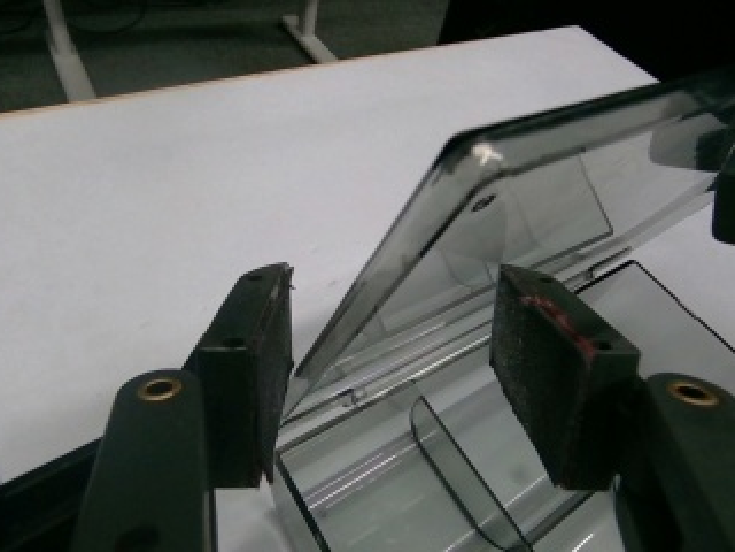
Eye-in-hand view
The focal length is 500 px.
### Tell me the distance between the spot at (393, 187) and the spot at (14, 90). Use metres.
1.423 m

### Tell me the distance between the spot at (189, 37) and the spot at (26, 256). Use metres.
1.630 m

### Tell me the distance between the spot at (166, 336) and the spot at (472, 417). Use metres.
0.134 m

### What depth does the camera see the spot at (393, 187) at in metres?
0.297 m

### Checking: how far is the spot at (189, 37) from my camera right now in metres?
1.591 m

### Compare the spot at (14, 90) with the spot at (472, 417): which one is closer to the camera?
The spot at (472, 417)

